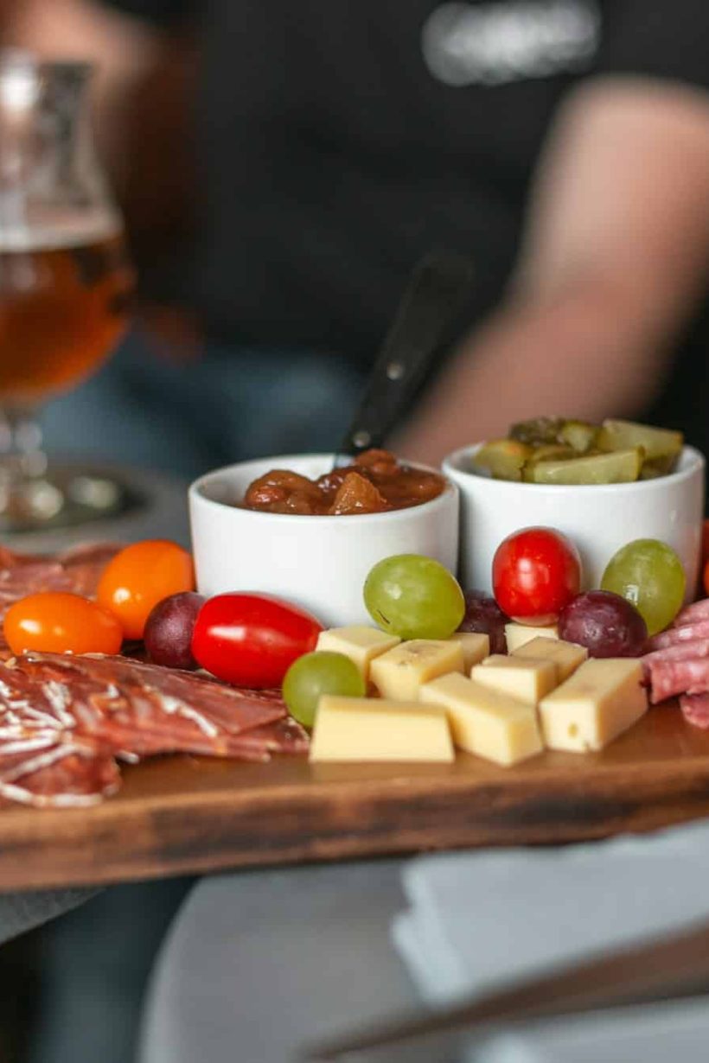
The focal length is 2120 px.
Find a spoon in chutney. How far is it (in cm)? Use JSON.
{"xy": [409, 349], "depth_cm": 69.2}
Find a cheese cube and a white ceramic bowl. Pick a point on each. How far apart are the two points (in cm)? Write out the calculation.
Cheese cube: pixel (380, 730), depth ≈ 54.9 cm
White ceramic bowl: pixel (306, 541), depth ≈ 61.0 cm
Gap across the image ≈ 5.3 cm
Depth gap = 61.0 - 54.9 = 6.1 cm
Straight-line distance = √(gap across the image² + depth gap²) = √(5.3² + 6.1²) = 8.1 cm
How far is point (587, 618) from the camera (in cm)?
59.0
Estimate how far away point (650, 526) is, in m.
0.63
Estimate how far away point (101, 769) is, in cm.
54.7
